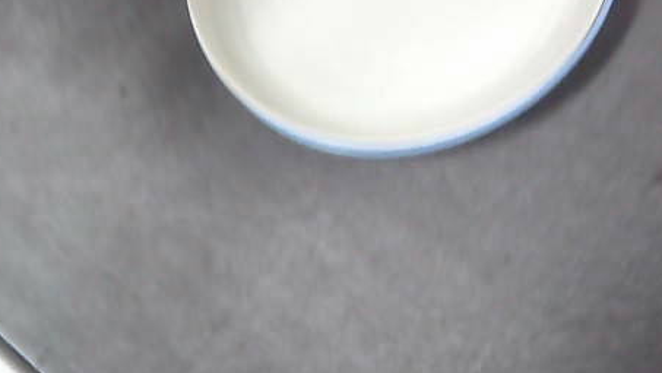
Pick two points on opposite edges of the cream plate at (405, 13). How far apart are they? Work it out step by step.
Physical span: about 18.6 cm
Edges: (196, 33), (596, 33)
Apparent span = 596 - 196 = 400 px
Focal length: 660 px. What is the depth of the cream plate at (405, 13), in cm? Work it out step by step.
Distance from the camera = focal length * physical span / apparent span = 660 * 18.6 / 400 = 30.7 cm
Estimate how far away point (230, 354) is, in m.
0.330
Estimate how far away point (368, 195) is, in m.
0.324
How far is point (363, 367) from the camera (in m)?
0.308
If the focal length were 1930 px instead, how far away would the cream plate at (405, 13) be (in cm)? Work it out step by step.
Distance from the camera = focal length * physical span / apparent span = 1930 * 18.6 / 400 = 89.7 cm
